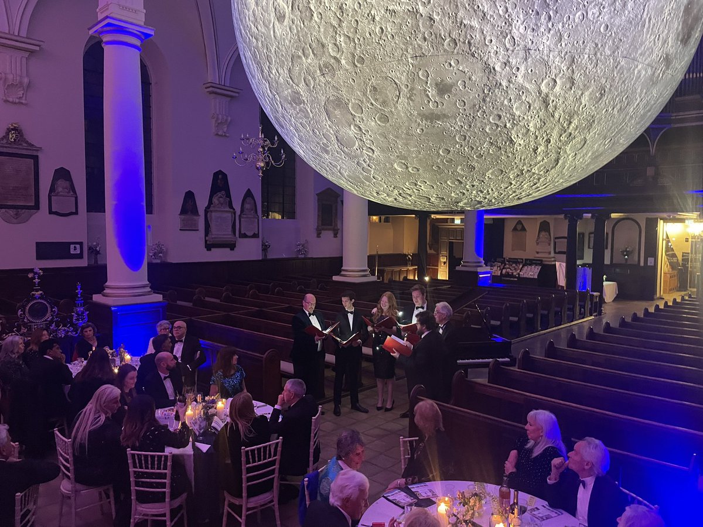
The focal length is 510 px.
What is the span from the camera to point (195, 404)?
14.5 ft

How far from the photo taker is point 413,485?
3502 millimetres

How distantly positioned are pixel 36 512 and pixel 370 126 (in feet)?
16.1

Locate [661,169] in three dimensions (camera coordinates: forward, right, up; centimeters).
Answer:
(1189, 715, 217)

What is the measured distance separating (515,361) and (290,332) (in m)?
3.46

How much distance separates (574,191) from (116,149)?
10583 mm

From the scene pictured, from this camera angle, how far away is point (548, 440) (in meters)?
3.47

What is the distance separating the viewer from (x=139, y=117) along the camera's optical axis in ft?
24.9

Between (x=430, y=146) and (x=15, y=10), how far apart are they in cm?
1320

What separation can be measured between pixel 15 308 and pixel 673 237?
20851mm

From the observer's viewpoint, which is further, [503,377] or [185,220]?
[185,220]

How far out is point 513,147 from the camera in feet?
2.27

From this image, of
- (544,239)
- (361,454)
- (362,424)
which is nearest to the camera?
(361,454)

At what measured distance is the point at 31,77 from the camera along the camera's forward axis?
1115cm

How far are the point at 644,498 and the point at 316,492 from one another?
2.42m

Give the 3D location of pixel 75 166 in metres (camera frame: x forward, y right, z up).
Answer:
(11.84, -6.34, 2.24)

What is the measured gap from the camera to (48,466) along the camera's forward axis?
11.4 feet

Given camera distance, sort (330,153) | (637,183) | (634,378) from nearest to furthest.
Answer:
(330,153) → (634,378) → (637,183)

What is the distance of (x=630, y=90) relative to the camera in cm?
67

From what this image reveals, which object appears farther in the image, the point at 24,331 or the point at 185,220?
the point at 185,220

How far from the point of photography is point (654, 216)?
1831 cm

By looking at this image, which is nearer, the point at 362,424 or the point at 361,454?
the point at 361,454

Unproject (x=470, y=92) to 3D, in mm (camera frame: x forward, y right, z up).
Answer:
(631, 146, 209)
